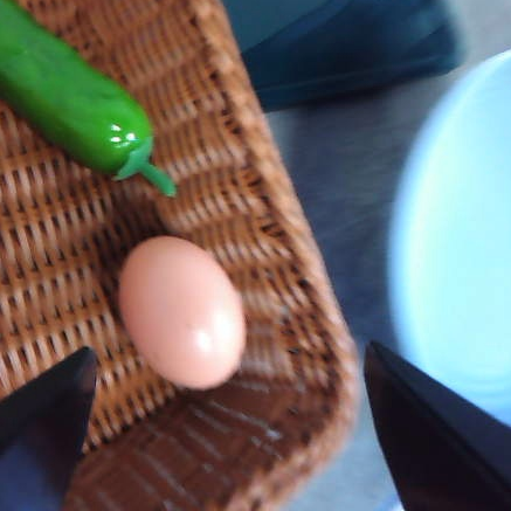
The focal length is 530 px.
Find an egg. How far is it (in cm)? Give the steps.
Pixel: (180, 303)
Opposite edges: (144, 242), (221, 383)
Span in the image = √((221 − 144)² + (383 − 242)²) = 161 px
Actual span ≈ 6.1 cm
Depth = focal length × actual span / span in the image = 530 × 6.1 / 161 = 20.1 cm
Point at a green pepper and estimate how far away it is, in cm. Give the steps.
Pixel: (78, 108)
Opposite edges: (1, 98), (54, 35)
Span in the image = √((54 − 1)² + (98 − 35)²) = 82 px
Actual span ≈ 3.0 cm
Depth = focal length × actual span / span in the image = 530 × 3.0 / 82 = 19.4 cm
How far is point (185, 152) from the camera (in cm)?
22.2
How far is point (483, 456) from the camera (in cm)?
7.8
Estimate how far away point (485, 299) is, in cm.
34.1
